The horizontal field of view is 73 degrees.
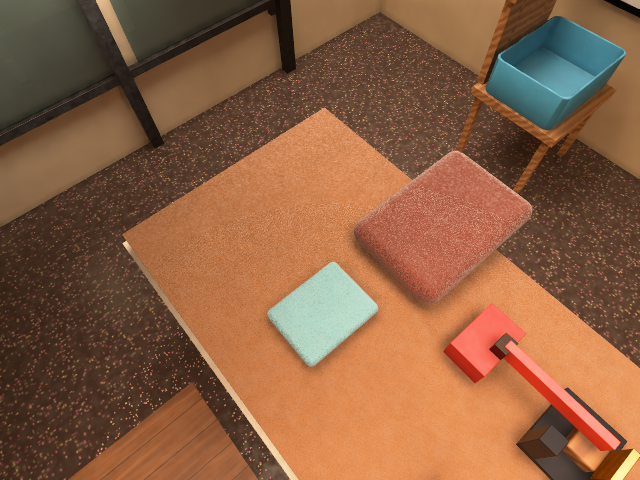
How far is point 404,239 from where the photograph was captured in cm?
136.5

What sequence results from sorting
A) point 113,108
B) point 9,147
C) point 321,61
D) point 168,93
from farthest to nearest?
1. point 321,61
2. point 168,93
3. point 113,108
4. point 9,147

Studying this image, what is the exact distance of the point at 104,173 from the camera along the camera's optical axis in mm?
2659

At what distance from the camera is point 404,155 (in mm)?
2679

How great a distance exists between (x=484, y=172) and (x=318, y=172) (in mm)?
583

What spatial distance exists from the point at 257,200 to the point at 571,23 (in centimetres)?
186.5

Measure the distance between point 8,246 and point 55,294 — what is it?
17.93 inches

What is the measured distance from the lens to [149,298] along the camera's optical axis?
2.245m

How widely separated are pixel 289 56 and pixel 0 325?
2319 mm

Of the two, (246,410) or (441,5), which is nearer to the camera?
(246,410)

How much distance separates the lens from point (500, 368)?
1.251 meters

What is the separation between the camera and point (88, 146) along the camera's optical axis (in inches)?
98.64

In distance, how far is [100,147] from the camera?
2.562 m

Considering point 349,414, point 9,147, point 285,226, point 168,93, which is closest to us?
point 349,414

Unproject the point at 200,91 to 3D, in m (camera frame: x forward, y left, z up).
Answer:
(2.770, 0.760, 0.944)

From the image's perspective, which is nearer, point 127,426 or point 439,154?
point 127,426

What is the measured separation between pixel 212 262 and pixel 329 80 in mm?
2022

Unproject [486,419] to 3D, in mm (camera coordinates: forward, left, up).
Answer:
(1185, -453, -488)

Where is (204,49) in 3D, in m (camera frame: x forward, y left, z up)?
(2.583, 0.685, 1.129)

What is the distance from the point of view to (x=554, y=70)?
2.278m

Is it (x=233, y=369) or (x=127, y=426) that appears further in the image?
(x=127, y=426)

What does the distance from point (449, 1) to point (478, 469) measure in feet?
9.171

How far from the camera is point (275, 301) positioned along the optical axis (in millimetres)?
1368
